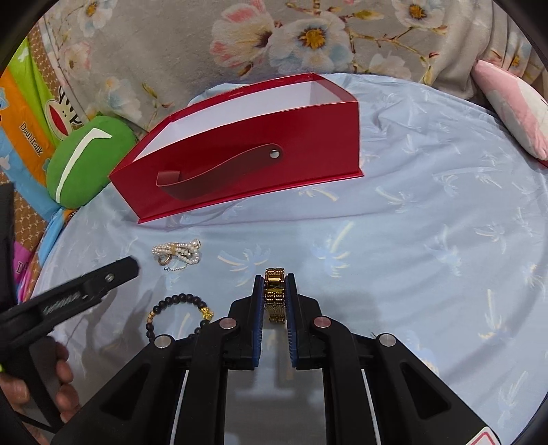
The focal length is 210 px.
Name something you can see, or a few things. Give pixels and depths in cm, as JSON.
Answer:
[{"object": "gold watch", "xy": [275, 296], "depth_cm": 11.3}]

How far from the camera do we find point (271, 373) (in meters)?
0.120

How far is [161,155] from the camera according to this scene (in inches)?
8.03

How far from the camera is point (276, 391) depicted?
0.363 ft

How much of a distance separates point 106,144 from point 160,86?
0.242m

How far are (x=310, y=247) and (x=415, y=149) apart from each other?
0.735 ft

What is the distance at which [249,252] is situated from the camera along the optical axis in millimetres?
195

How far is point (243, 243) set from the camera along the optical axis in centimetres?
20.3

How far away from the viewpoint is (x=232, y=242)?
0.208 meters

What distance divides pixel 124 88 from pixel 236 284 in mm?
676

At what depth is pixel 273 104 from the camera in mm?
379

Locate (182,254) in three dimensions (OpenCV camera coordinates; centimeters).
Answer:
(-9.7, 2.6, 20.8)

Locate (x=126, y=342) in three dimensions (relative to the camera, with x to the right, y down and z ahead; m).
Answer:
(-0.149, 0.113, 0.152)

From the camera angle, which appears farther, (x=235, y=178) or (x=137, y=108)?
(x=137, y=108)

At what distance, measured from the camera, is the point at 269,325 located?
5.74 inches

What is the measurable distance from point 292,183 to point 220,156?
0.292ft

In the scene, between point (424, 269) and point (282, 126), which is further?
point (282, 126)

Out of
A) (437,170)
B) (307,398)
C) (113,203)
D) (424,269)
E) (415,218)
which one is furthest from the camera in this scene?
(113,203)
